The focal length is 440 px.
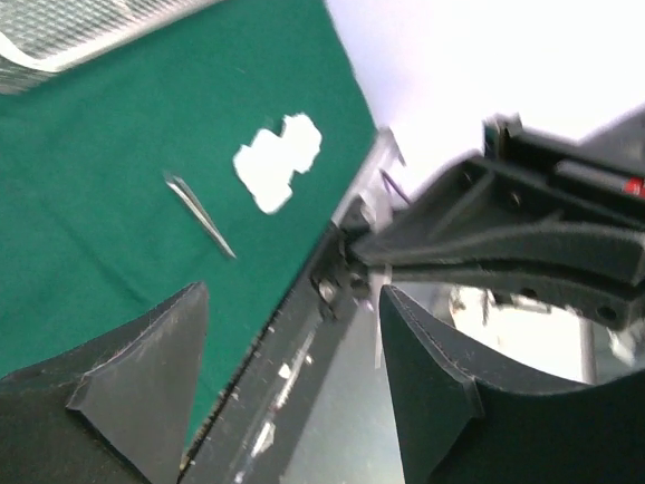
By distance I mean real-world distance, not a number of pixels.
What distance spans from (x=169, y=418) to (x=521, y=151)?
198mm

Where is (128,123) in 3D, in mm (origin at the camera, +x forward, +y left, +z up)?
(386, 174, 107)

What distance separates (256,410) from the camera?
18.76 inches

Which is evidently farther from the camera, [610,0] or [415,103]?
[415,103]

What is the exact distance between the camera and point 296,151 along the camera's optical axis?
588mm

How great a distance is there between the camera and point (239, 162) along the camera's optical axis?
1.636ft

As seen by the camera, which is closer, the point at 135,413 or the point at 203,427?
the point at 135,413

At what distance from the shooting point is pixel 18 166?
307 millimetres

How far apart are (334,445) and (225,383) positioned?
219 millimetres

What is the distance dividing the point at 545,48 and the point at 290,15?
1.280 ft

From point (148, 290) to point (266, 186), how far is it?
0.203 meters

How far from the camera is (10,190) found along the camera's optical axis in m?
0.302

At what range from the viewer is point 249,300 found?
48.8cm

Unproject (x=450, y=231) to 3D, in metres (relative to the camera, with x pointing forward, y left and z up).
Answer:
(0.210, -0.061, 0.005)

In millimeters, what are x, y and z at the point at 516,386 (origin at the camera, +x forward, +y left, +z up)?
(64, -28, -21)

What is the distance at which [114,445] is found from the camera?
0.079 m

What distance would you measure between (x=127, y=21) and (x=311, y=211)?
31.4cm

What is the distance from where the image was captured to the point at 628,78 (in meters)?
0.653

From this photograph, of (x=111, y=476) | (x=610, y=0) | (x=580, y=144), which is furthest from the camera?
(x=610, y=0)

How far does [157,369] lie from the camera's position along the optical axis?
0.330ft

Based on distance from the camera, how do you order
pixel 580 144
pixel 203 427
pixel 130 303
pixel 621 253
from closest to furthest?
pixel 621 253
pixel 580 144
pixel 130 303
pixel 203 427

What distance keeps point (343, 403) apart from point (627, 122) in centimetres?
50.0
